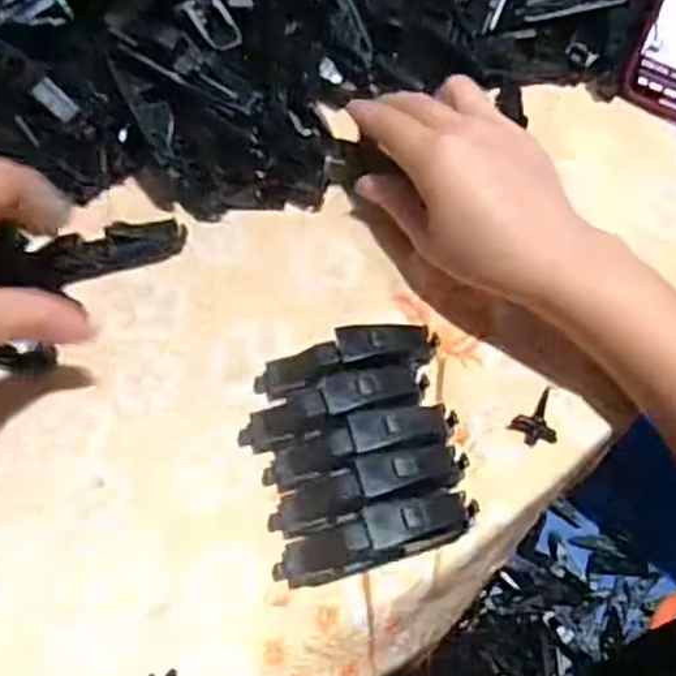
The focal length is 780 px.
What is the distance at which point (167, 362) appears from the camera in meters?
0.375

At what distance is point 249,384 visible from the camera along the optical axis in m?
0.366

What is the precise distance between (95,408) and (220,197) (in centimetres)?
12.4

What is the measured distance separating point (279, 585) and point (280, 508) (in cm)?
3.0

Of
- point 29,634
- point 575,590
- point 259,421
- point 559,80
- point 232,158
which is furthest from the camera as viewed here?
point 575,590

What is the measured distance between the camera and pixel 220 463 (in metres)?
0.348

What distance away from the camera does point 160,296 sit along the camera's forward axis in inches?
15.49

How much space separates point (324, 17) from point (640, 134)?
0.190 m

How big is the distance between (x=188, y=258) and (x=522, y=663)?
2.499ft

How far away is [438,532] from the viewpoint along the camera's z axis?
0.316 meters

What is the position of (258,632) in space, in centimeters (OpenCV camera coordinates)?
(-2.9, 11.4, 31.2)

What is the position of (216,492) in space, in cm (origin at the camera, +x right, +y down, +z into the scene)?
(-4.9, 6.5, 34.1)

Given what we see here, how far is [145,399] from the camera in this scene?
0.365m

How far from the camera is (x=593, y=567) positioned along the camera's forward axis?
1.038m

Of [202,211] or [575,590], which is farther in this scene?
[575,590]

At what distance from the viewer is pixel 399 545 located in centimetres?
30.7

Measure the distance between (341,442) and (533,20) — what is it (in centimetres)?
28.0

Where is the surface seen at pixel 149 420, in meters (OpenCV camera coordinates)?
(-0.081, 0.036, 0.360)

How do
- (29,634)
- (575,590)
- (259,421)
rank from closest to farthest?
1. (29,634)
2. (259,421)
3. (575,590)

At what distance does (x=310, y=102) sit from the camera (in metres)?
0.433

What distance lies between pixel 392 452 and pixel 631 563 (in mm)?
847

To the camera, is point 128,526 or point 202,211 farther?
point 202,211

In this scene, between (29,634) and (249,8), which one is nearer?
(29,634)
